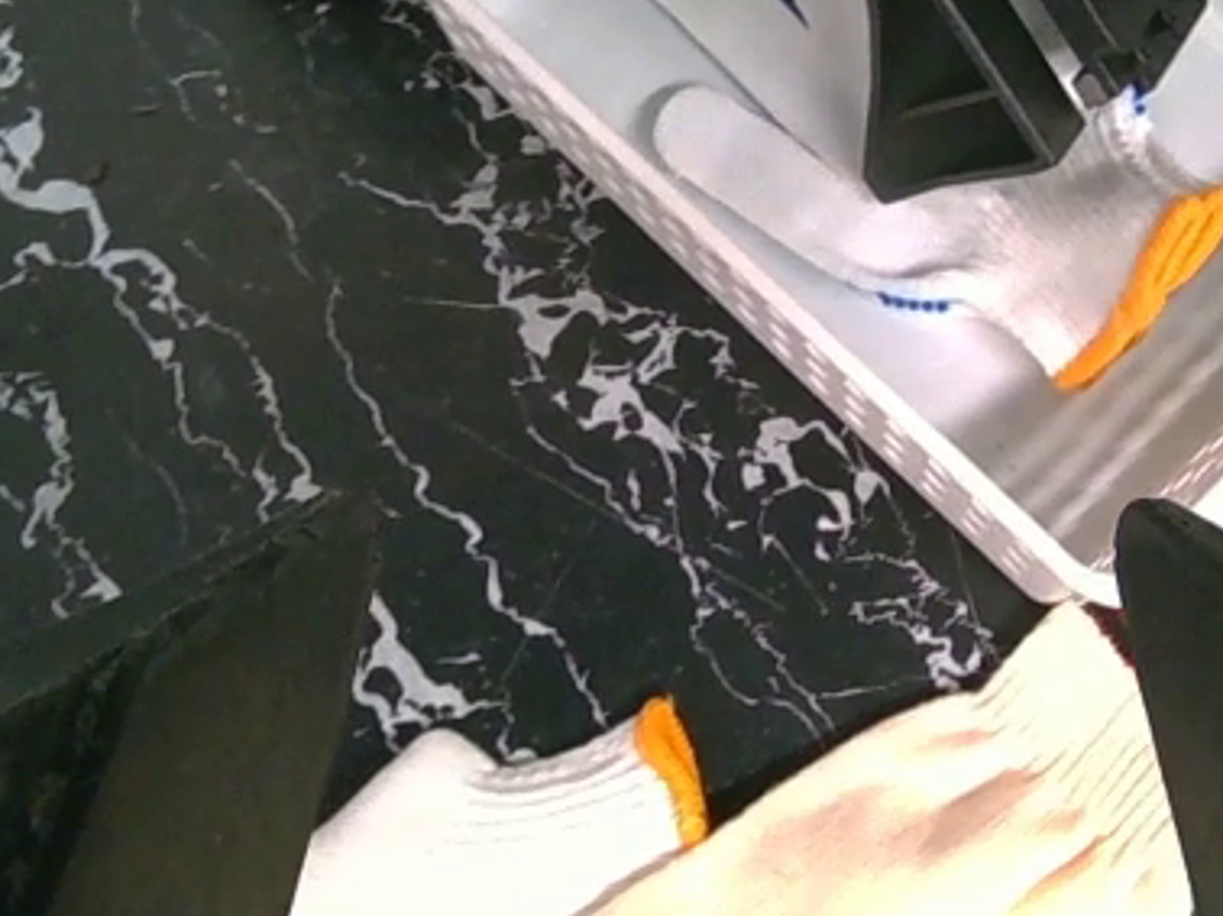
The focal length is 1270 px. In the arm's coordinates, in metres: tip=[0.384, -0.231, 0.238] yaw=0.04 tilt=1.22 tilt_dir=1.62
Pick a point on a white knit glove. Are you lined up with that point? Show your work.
White knit glove: pixel (936, 891)
Where the gripper would land if lowered straight down: (766, 703)
Error right in the picture ≈ 0.044 m
Error up in the picture ≈ -0.049 m
Picture right, in the arm's axes = (cos(yaw), sin(yaw)) = (cos(0.04), sin(0.04)) = (0.999, 0.040)
Picture up, in the arm's axes = (-sin(yaw), cos(yaw)) = (-0.040, 0.999)
Move = error right · picture right + error up · picture up = 0.044 · (0.999, 0.040) + (-0.049) · (-0.040, 0.999) = (0.046, -0.047) m
Goal = tip + move = (0.384, -0.231) + (0.046, -0.047) = (0.430, -0.278) m
Length of the move = √(0.046² + (-0.047)²) = 0.066 m
Lined up (within 0.02 m)? 0.066 ≥ 0.02, so no
